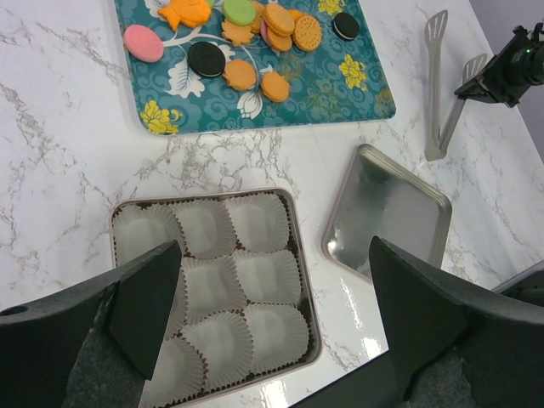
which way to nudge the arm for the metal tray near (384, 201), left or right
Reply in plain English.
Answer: In the photo, the metal tray near (384, 201) is found to the right of the gripper.
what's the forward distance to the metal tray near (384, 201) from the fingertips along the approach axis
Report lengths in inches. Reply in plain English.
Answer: Ignoring sideways offset, the metal tray near (384, 201) is ahead of the fingertips along the tool axis by 9.0 inches.
